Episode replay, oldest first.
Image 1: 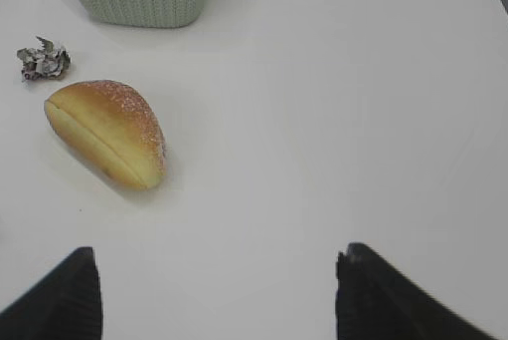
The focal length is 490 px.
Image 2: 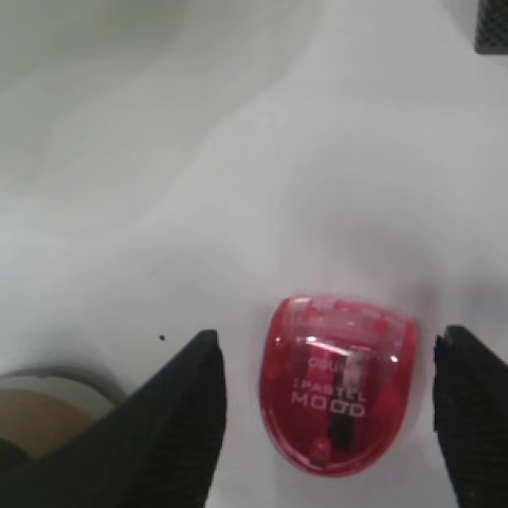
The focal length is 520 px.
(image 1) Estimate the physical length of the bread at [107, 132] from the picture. ~10.3cm
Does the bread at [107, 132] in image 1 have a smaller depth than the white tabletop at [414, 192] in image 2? nope
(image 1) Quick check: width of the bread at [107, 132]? ~6.6cm
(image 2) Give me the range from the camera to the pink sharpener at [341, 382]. ~12.1cm
